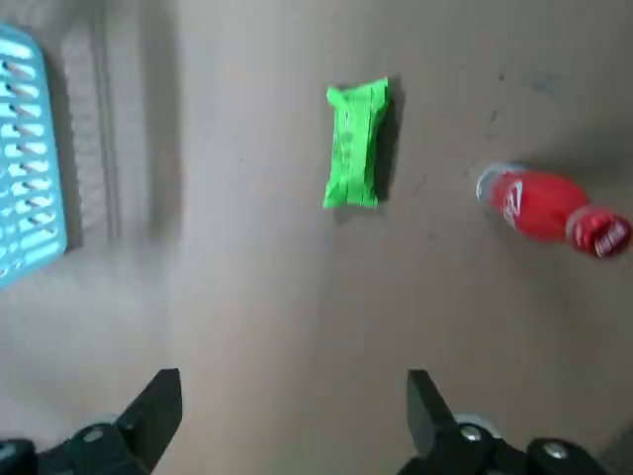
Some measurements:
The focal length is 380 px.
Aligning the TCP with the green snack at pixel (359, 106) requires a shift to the right.
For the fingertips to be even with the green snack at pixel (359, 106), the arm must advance 22 centimeters.
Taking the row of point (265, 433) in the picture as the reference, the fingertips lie above it.
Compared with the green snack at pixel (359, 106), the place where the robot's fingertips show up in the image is lower.
